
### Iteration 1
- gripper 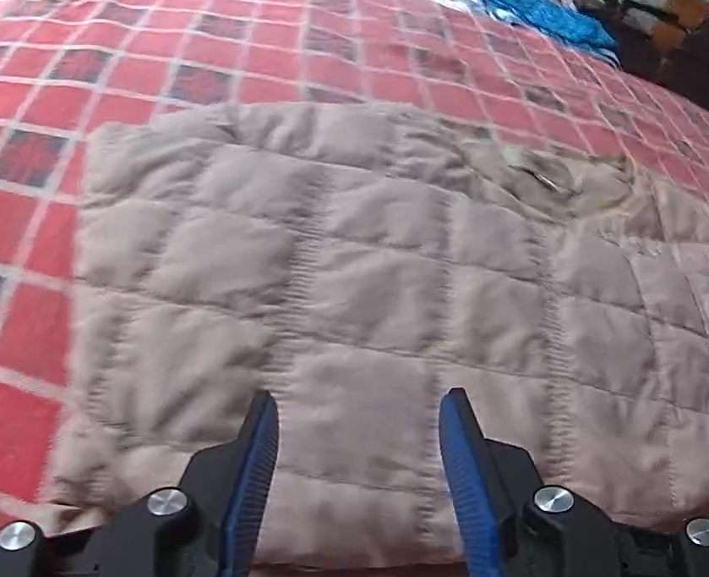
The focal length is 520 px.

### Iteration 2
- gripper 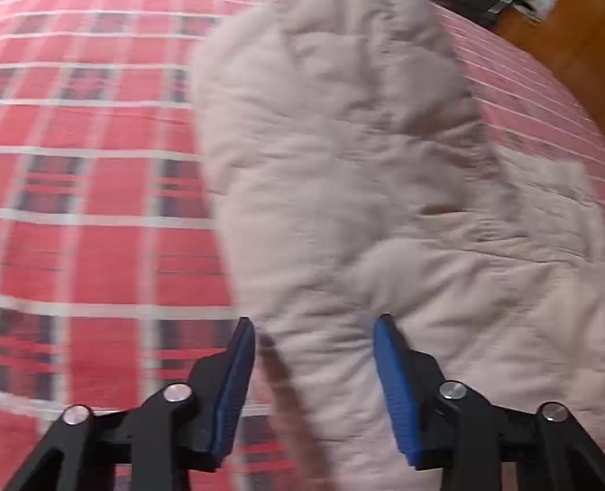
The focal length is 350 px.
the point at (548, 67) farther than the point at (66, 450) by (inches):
52.3
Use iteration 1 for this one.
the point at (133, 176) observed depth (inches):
8.1
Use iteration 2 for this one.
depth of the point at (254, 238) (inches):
6.0
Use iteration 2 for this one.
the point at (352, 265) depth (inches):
5.7
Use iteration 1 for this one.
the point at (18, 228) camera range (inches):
8.5
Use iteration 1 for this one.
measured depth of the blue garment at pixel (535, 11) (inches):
52.9
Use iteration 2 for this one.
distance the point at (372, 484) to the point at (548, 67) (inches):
83.0
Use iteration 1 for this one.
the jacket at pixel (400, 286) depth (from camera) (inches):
7.9
